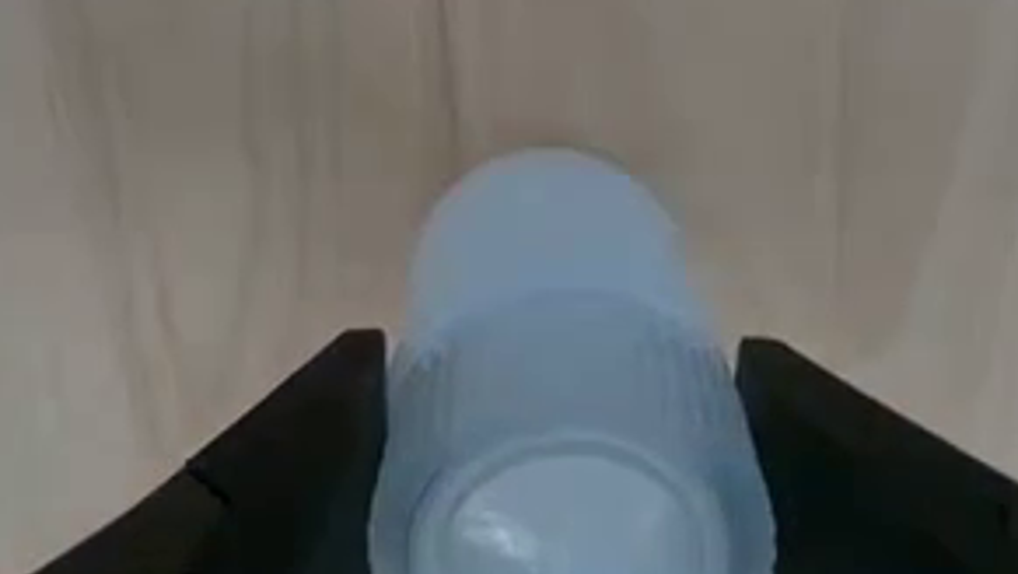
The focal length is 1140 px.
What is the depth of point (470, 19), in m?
0.131
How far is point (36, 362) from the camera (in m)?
0.144
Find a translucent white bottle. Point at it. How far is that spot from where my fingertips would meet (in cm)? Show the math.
Where the fingertips would meet: pixel (577, 397), depth ≈ 11.0 cm
Translucent white bottle: pixel (575, 516), depth ≈ 8.4 cm
Ahead = object depth - fingertip depth = 8.4 - 11.0 = -2.6 cm
Right of the fingertips ≈ -0.2 cm
Down from the fingertips ≈ 0.4 cm
Distance = √(ahead² + right² + down²) = √((-2.6)² + (-0.2)² + 0.4²) = 2.6 cm
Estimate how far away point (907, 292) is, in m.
0.144
